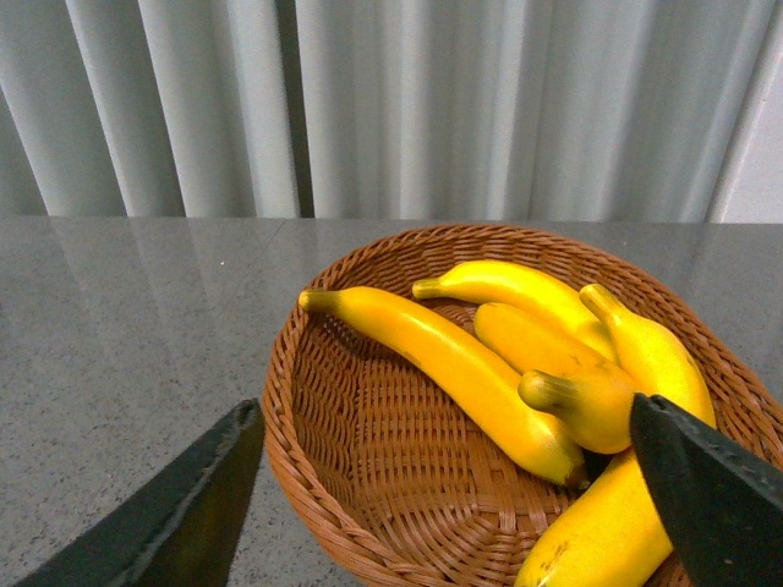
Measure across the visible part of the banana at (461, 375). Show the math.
Actual size: about 17.6 cm
Edge pixels: (343, 290), (584, 465)
Size in pixels = sqrt((584 - 343)^2 + (465 - 290)^2) = 298 px
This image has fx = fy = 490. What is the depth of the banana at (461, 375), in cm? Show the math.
Distance = focal length * actual size / size in pixels = 490 * 17.6 / 298 = 28.9 cm
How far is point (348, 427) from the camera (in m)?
0.29
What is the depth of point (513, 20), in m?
0.53
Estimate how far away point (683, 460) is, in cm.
8.3
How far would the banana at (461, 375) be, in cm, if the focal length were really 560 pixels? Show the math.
Distance = focal length * actual size / size in pixels = 560 * 17.6 / 298 = 33.1 cm
